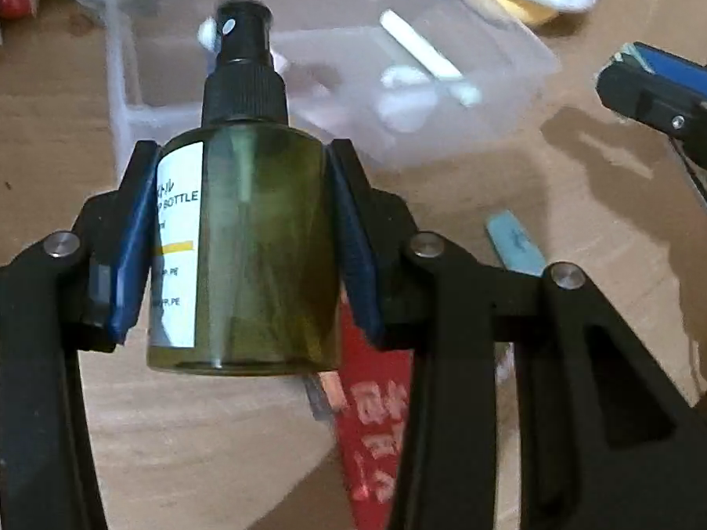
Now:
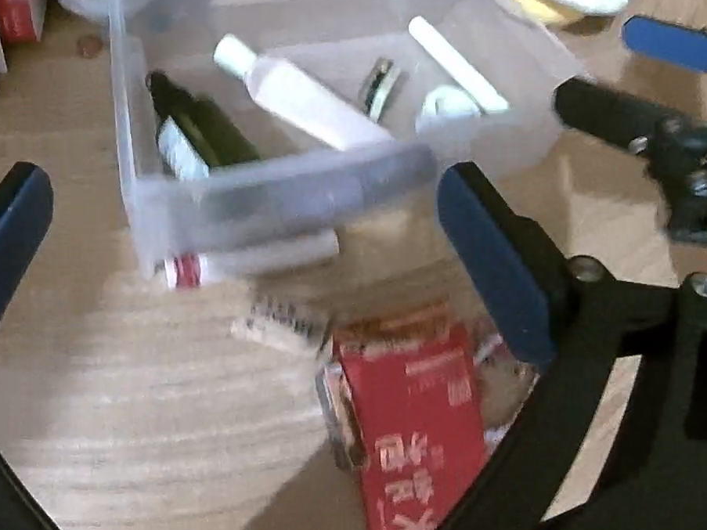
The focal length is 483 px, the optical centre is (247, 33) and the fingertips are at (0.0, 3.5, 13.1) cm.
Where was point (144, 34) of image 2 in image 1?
[133, 14]
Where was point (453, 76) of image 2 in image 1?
[426, 66]
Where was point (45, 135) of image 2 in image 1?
[36, 99]
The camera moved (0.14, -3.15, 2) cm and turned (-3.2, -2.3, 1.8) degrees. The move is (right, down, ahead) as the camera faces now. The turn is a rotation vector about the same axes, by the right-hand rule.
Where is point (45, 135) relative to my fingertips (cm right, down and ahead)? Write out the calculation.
In image 1: (36, 99)
Lens distortion: large, but it has little effect on this depth
Without the rotation = (36, 99) rotated by (3.2, 2.3, -1.8) degrees = (62, 77)
Disparity in y = 77 - 135 = -58 px
Pixels from centre = 77 - 33 = 44 px
Depth = (focal length * move down - pixels from centre * move ahead) / disparity = (483 * (-3.15) - 44 * 2) / (-58) = (-1521.45 - 88) / (-58) = -1609.45 / (-58) = 27.7 cm
Right of the camera: about -12.6 cm
Down from the camera: about 6.4 cm
From the fingertips = (right, down, depth) - fingertips = (-12.6, 6.4, 27.7) - (0.0, 3.5, 13.1) = (-12.6, 2.9, 14.6) cm
Between the fingers? no
